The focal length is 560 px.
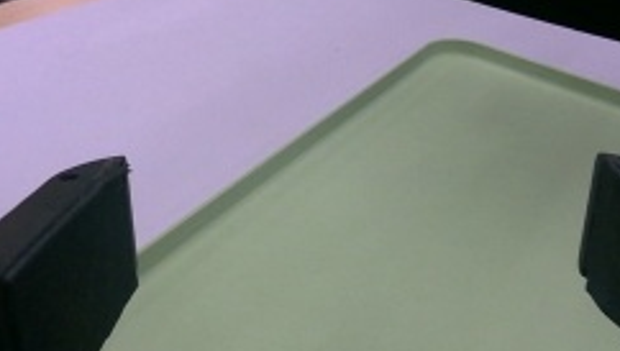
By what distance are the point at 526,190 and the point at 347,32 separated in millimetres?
236

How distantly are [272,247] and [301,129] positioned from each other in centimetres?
11.2

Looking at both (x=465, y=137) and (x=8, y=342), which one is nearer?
(x=8, y=342)

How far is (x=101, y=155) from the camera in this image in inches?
13.57

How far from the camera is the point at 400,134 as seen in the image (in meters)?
0.37

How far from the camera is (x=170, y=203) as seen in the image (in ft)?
1.03

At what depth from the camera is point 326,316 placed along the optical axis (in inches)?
10.16

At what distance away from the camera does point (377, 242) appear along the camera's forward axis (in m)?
0.29

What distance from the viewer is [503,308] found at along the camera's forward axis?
266 millimetres

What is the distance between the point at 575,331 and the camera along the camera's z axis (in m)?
0.26

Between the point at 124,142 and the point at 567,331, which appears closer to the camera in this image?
the point at 567,331

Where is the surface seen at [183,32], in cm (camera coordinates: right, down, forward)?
(-11.0, -12.5, 47.8)

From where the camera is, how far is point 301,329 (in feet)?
0.83

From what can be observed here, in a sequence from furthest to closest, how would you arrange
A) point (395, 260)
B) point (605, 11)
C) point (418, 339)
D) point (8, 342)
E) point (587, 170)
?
point (605, 11), point (587, 170), point (395, 260), point (418, 339), point (8, 342)

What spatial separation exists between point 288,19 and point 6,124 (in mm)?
256

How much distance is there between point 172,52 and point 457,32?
10.13 inches

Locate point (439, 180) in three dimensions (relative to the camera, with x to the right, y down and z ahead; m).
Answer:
(0.078, 0.003, 0.336)

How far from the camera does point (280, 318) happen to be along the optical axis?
0.26 meters

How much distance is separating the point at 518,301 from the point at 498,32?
32.0 centimetres

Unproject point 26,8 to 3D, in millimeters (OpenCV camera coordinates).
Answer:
(-279, -165, 541)

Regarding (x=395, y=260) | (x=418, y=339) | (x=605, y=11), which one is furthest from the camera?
(x=605, y=11)

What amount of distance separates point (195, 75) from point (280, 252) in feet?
0.64

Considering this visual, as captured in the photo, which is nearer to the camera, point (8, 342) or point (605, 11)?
point (8, 342)
